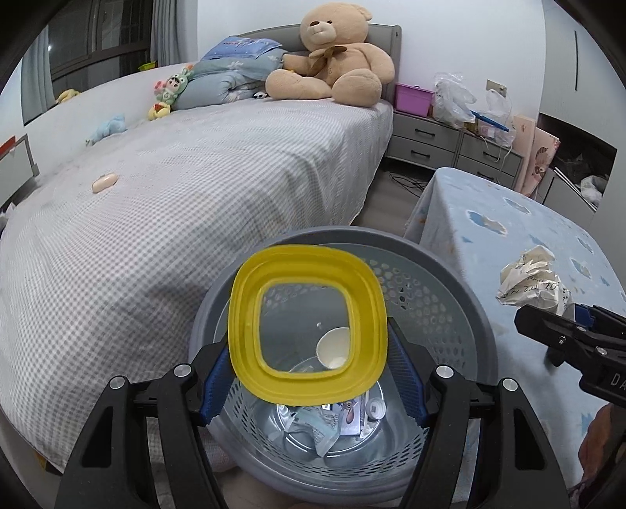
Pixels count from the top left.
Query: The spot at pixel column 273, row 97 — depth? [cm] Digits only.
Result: 97.0
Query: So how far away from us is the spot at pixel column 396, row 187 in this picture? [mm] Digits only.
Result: 1364
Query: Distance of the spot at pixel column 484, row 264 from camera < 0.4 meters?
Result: yes
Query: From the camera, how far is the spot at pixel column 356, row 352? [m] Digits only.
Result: 0.113
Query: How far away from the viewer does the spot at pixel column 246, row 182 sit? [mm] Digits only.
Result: 280
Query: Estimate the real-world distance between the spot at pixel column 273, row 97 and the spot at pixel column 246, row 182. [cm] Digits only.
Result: 101.9
